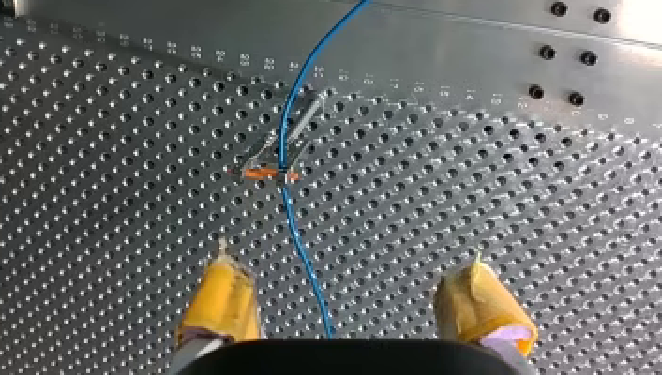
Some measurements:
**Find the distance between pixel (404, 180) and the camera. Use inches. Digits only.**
18.6

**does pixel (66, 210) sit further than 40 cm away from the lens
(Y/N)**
Y

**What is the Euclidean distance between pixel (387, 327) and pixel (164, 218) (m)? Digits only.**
0.231

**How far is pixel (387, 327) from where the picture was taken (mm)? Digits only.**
531

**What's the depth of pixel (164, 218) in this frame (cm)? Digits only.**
52.1

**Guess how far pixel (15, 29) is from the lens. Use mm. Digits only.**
472

